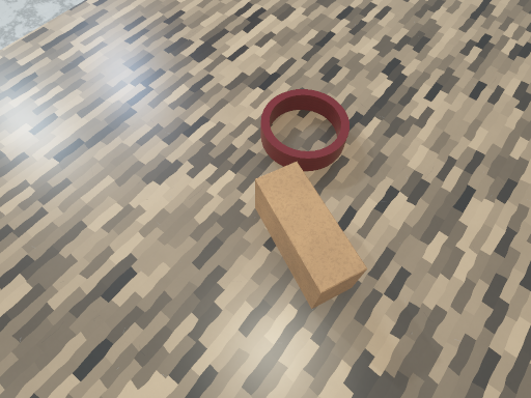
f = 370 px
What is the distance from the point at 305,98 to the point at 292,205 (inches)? 6.3
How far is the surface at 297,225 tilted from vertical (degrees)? 90
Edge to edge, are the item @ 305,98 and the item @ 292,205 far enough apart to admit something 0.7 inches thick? Yep
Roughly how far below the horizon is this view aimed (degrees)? 62
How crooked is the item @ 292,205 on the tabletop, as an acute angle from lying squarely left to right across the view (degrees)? 63
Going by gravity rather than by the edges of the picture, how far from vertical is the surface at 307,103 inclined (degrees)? 0
